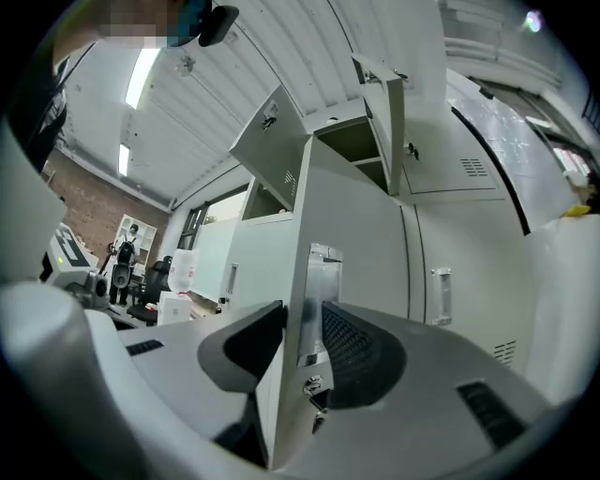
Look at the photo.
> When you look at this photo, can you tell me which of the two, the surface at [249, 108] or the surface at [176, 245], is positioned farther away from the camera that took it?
the surface at [176, 245]
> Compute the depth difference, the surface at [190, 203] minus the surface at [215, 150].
roughly 1.23 m
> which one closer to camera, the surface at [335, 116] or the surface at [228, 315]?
the surface at [228, 315]
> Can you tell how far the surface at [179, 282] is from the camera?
roughly 1.13 m
